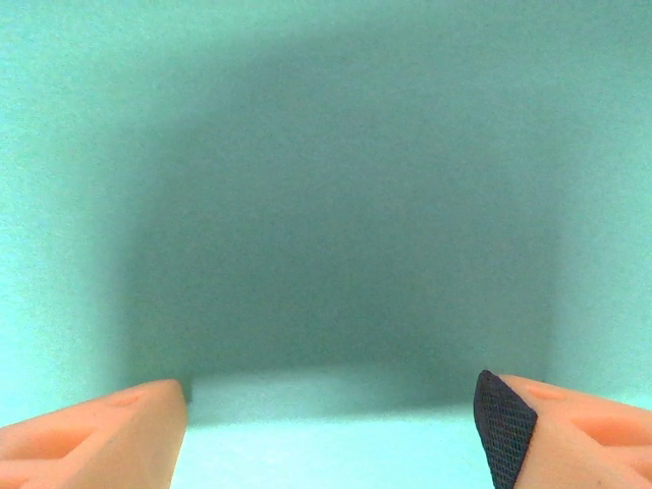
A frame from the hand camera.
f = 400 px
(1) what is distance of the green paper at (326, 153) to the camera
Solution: 9.1 cm
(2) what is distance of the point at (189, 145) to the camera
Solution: 8.9 cm
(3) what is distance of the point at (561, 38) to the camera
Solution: 9.0 cm
